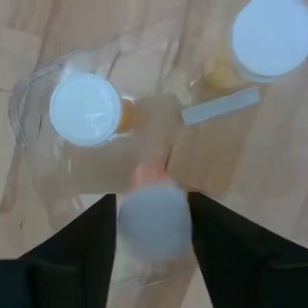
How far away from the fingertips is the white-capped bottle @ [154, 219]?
0.6 in

